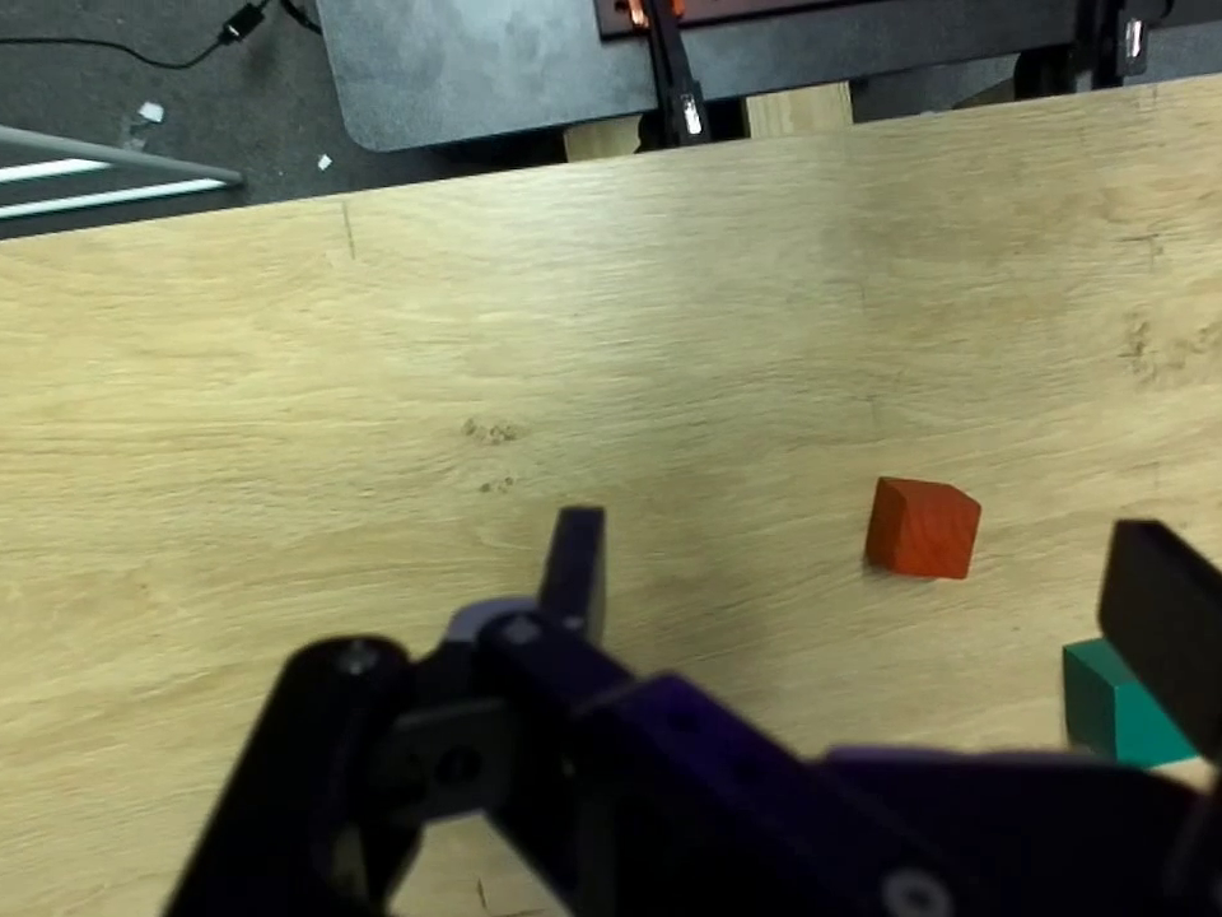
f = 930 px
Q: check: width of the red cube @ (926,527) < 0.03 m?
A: no
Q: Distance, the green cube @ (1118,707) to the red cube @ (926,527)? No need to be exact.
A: The distance is about 0.14 m.
